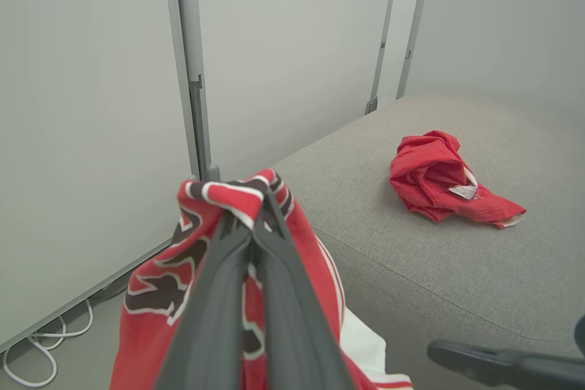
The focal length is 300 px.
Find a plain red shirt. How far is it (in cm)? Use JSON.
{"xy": [440, 175], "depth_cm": 43.5}
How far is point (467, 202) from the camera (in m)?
0.415
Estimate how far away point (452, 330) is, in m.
0.351
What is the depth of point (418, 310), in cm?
37.5
